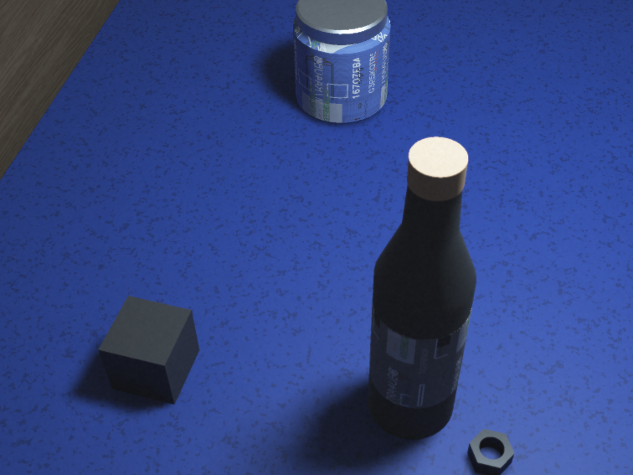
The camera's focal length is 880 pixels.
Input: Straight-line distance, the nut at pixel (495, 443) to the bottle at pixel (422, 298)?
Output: 15.4 cm
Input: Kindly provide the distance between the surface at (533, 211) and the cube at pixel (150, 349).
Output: 34.3 cm
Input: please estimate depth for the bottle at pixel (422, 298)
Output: 48.9 cm
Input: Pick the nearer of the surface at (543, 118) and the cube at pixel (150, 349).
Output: the cube at pixel (150, 349)
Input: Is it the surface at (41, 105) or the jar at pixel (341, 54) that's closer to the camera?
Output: the jar at pixel (341, 54)
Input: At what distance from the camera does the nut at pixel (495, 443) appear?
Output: 58.5 cm
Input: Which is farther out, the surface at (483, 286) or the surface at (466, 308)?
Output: the surface at (483, 286)
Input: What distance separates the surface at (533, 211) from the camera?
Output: 73.8 cm
